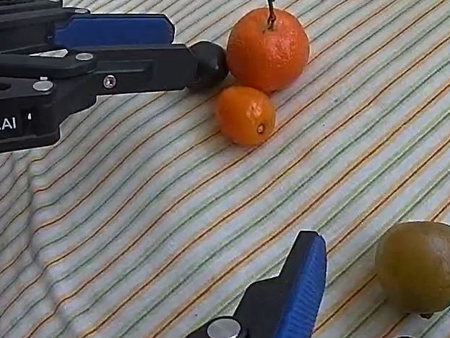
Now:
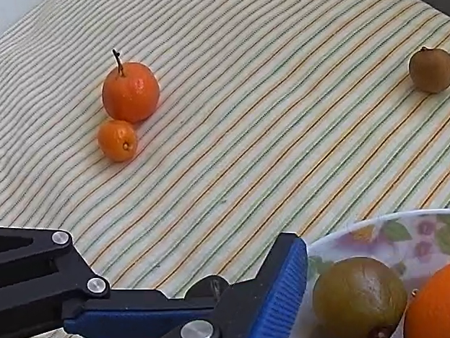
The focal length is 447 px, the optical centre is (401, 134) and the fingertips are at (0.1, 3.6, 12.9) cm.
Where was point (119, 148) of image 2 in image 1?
[250, 129]
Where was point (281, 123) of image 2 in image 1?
out of view
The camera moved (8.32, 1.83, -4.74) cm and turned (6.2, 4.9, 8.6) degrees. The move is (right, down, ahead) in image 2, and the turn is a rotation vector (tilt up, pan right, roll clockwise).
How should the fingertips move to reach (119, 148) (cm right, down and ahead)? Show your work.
Match in image 1: (250, 129)
Lens distortion: too large to triangulate
Depth ≈ 21.2 cm
Right of the camera ≈ -15.6 cm
Down from the camera ≈ 0.8 cm
Offset = (right, down, depth) - fingertips = (-15.6, 0.8, 21.2) - (0.1, 3.6, 12.9) = (-15.7, -2.8, 8.3) cm
Between the fingers? no
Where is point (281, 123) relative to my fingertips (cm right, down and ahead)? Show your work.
Match in image 1: out of view, so can't triangulate
Depth ≈ 24.0 cm
Right of the camera ≈ -6.6 cm
Down from the camera ≈ -0.6 cm
Offset = (right, down, depth) - fingertips = (-6.6, -0.6, 24.0) - (0.1, 3.6, 12.9) = (-6.7, -4.2, 11.1) cm
Between the fingers? no
